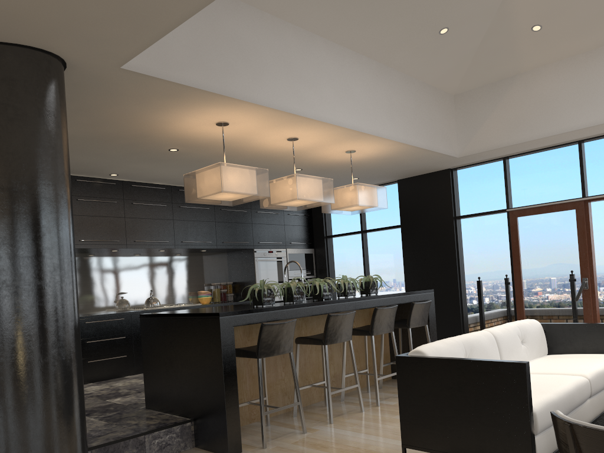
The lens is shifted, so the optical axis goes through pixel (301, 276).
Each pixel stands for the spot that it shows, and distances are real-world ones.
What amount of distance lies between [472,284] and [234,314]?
4.48 m

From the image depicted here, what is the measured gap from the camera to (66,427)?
3.08 metres

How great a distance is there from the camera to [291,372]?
16.9 ft

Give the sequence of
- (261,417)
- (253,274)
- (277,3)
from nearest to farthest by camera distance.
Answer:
(261,417), (277,3), (253,274)

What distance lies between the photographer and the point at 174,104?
4155mm

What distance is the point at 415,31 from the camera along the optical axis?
5243mm

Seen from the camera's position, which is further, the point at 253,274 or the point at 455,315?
the point at 253,274

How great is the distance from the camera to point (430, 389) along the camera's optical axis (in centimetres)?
311

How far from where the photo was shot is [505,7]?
17.2 feet

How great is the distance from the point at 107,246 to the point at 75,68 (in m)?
3.42

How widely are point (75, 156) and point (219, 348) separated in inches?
117

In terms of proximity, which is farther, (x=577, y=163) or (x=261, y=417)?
(x=577, y=163)

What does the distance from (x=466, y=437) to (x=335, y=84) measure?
3.51 meters

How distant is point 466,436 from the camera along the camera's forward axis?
2958 mm

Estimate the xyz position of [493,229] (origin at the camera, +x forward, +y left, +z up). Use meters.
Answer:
(7.11, -2.61, 0.64)

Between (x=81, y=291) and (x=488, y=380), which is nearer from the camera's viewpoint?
(x=488, y=380)

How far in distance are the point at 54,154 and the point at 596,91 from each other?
17.9 ft

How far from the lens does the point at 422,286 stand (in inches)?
307

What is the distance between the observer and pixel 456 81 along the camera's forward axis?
254 inches

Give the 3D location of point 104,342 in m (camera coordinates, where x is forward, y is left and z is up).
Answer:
(6.40, 2.43, -0.82)

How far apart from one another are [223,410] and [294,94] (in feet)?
9.06

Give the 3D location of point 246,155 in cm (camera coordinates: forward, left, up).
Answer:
(591, 63, 137)

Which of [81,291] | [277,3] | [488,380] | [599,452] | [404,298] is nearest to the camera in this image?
[599,452]
